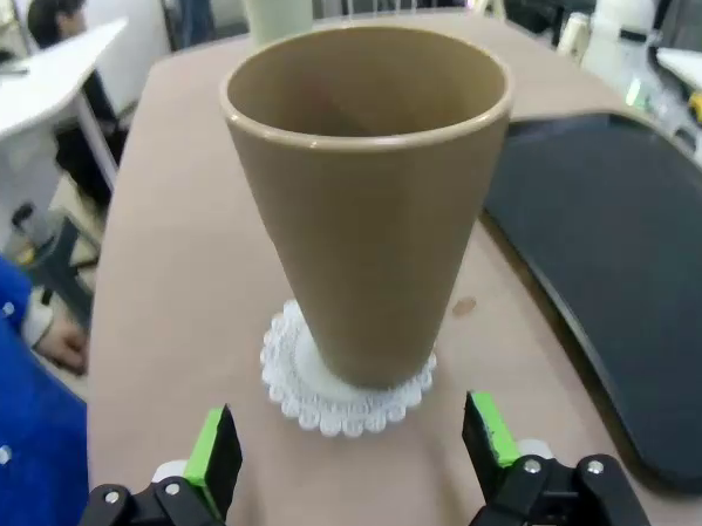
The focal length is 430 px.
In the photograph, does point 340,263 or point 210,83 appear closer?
point 340,263

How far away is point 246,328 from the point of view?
24.5 cm

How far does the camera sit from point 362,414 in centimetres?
20.8

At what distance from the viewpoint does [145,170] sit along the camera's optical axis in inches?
14.28

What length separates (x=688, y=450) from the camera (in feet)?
0.540

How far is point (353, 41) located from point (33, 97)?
82.3cm

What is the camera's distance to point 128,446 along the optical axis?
7.82 inches

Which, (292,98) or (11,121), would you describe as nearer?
(292,98)

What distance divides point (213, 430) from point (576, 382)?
0.626ft

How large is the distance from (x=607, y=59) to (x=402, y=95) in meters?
0.662

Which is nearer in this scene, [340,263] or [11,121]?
[340,263]

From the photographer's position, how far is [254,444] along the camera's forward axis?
0.200 meters

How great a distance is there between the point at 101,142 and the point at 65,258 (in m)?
0.375

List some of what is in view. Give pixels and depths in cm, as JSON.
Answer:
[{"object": "tan cup", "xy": [366, 193], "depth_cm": 9.6}]

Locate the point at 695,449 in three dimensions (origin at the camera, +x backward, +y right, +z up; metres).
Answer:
(-0.164, 0.193, -0.104)

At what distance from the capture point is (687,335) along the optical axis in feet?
0.693

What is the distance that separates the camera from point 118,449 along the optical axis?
19.8 cm

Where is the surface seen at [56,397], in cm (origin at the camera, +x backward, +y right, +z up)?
(-33.4, -29.1, -13.2)
